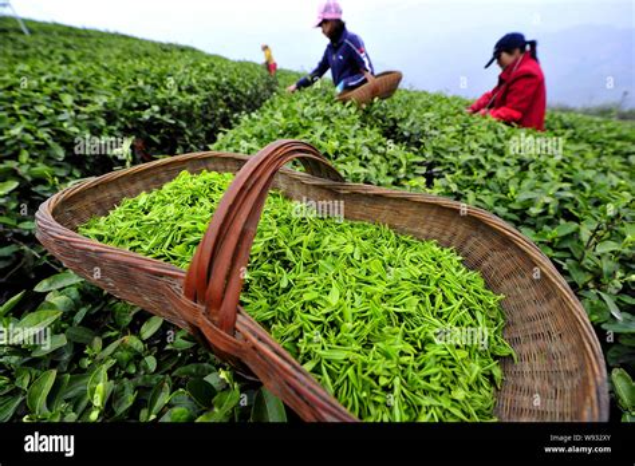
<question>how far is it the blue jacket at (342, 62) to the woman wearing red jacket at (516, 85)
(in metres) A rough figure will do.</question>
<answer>1.3</answer>
